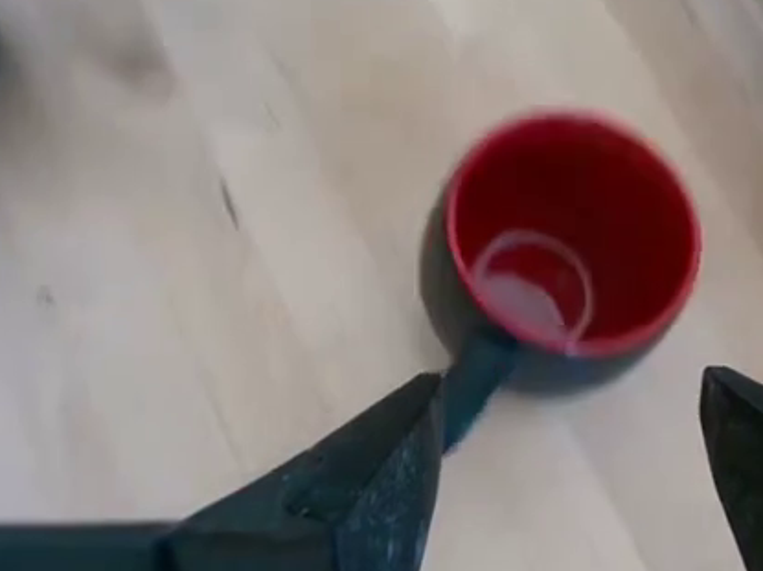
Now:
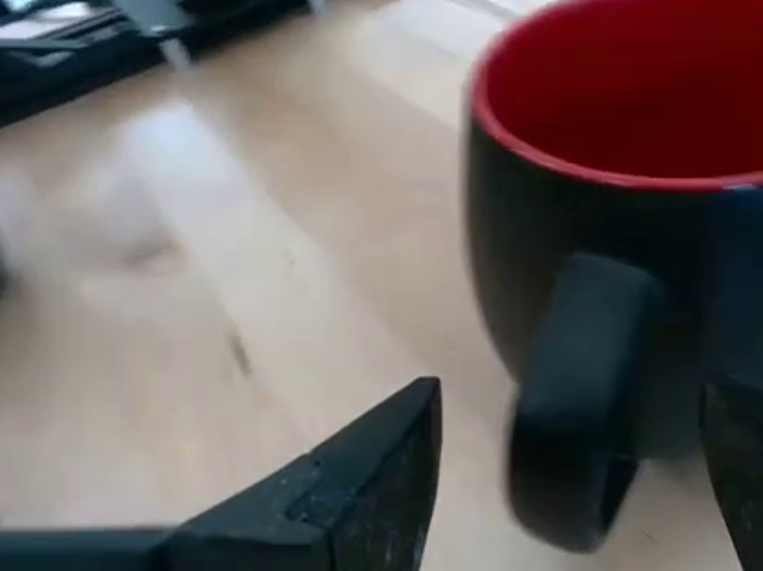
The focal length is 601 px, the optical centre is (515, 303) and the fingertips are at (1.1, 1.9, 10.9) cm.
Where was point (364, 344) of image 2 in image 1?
[328, 225]
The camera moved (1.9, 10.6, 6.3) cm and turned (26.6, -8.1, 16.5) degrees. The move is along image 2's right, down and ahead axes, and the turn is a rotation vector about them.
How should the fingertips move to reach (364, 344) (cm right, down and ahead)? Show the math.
Match in image 1: (328, 225)
Lens distortion: small
Without the rotation = (328, 225) rotated by (-26.6, 8.1, -16.5) degrees = (436, 554)
Parallax in y = 554 - 344 = 210 px
Pixels from centre = 554 - 303 = 251 px
Depth = (focal length * move down - pixels from centre * move ahead) / parallax = (601 * 10.6 - 251 * 6.3) / 210 = (6370.6 - 1581.3) / 210 = 4789.3 / 210 = 22.8 cm
Right of the camera = (x - centre x) * depth / focal length = (364 - 515) * 22.8 / 601 = -5.7 cm
Down from the camera = (y - centre y) * depth / focal length = (344 - 303) * 22.8 / 601 = 1.6 cm
From the fingertips = (right, down, depth) - fingertips = (-5.7, 1.6, 22.8) - (1.1, 1.9, 10.9) = (-6.8, -0.3, 11.9) cm
Would the fingertips close on that exact spot? no
